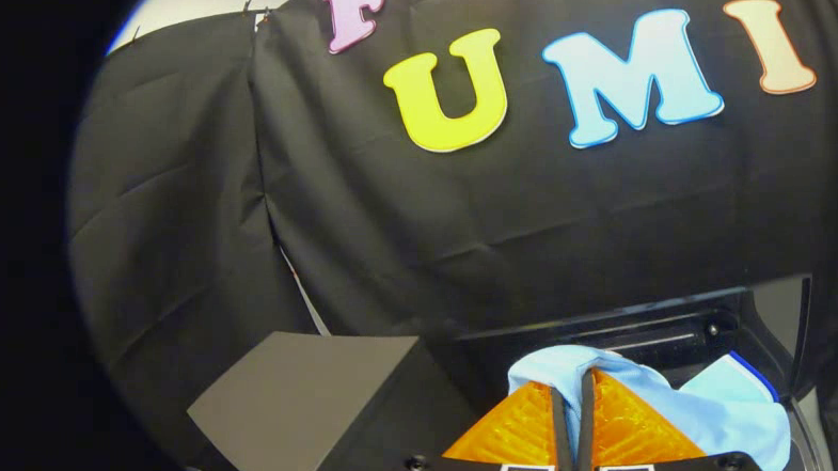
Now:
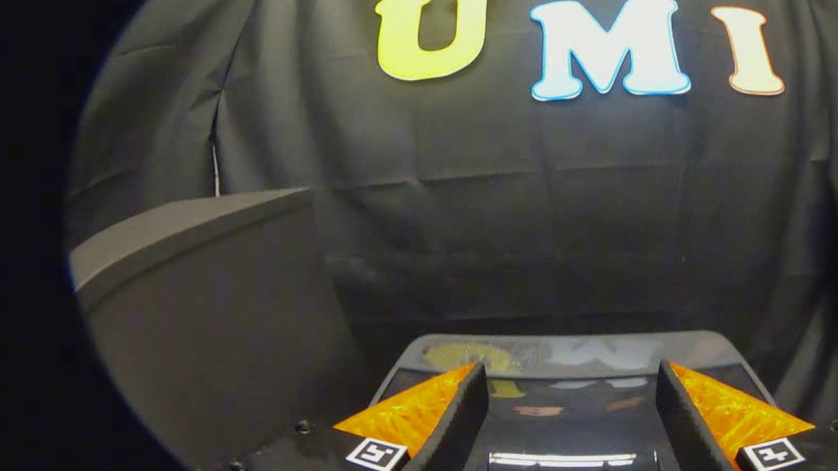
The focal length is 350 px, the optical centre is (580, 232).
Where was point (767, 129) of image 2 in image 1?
[807, 126]
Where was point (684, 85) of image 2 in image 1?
[718, 105]
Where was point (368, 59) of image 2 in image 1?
[399, 137]
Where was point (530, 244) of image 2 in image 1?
[605, 281]
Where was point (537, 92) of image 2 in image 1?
[575, 140]
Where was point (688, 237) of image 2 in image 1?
[749, 250]
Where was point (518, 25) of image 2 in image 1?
[534, 71]
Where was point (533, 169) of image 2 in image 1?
[592, 215]
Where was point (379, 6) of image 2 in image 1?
[387, 79]
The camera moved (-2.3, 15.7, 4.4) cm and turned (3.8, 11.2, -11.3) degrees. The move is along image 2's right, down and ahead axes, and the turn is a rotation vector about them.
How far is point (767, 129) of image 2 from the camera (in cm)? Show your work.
Match in image 1: (807, 126)
Lens distortion: too large to triangulate
Estimated depth: about 75.7 cm
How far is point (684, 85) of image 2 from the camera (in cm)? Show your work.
Match in image 1: (718, 105)
Lens distortion: too large to triangulate
Estimated depth: about 71.9 cm
